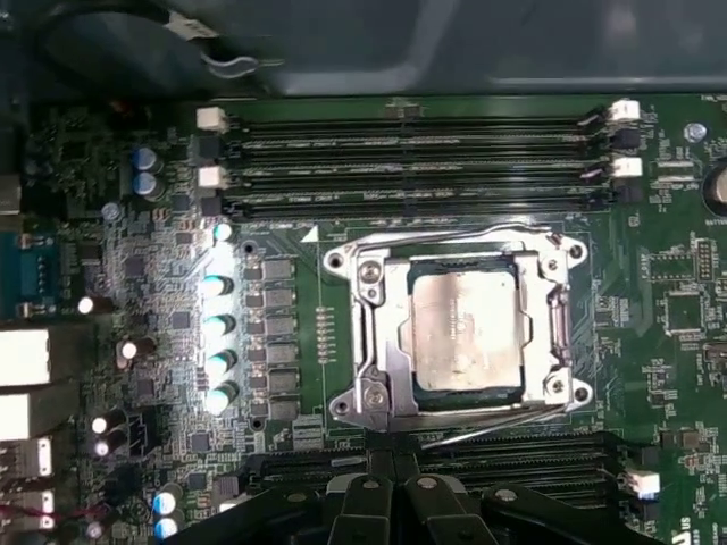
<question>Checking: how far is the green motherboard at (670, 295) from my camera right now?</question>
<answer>Along the camera's viewing axis, the green motherboard at (670, 295) is 0.181m out.</answer>
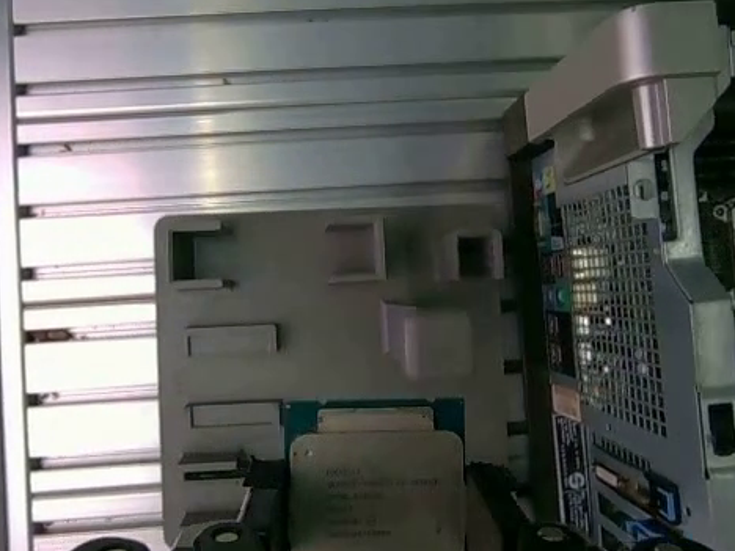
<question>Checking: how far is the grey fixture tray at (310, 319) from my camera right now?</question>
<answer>Along the camera's viewing axis, the grey fixture tray at (310, 319) is 0.392m out.</answer>
